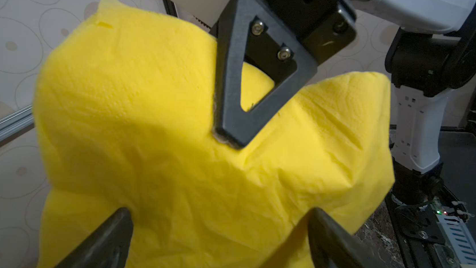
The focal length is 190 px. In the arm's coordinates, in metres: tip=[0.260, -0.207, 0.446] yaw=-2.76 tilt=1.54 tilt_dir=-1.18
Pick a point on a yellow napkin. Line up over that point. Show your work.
Yellow napkin: at (217, 202)
Where the gripper would land: (220, 216)
Gap right in the picture ≈ 0.002 m
Gap up in the picture ≈ -0.003 m
Picture right, in the arm's axes = (cos(yaw), sin(yaw)) = (cos(-2.76), sin(-2.76)) = (-0.928, -0.372)
Picture up, in the arm's axes = (-sin(yaw), cos(yaw)) = (0.372, -0.928)
Move = gap right × picture right + gap up × picture up = 0.002 × (-0.928, -0.372) + (-0.003) × (0.372, -0.928) = (-0.003, 0.002) m
New position = tip + move = (0.260, -0.207) + (-0.003, 0.002) = (0.257, -0.205) m
Length of the move = √((-0.003)² + 0.002²) = 0.004 m
Already lined up (within 0.02 m)? 0.004 < 0.02, so yes
